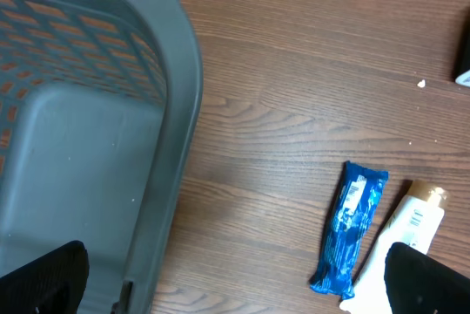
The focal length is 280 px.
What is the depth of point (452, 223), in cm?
41.2
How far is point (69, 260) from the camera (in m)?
0.085
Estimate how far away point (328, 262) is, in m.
0.386
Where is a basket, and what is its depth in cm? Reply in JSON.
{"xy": [77, 71], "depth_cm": 33.4}
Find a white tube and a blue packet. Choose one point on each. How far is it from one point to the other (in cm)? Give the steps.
White tube: pixel (412, 226), depth ≈ 37.3 cm
Blue packet: pixel (364, 181), depth ≈ 38.5 cm
Difference across the image ≈ 8.3 cm
Depth difference = 38.5 - 37.3 = 1.2 cm
Straight-line distance = √(difference across the image² + depth difference²) = √(8.3² + 1.2²) = 8.4 cm
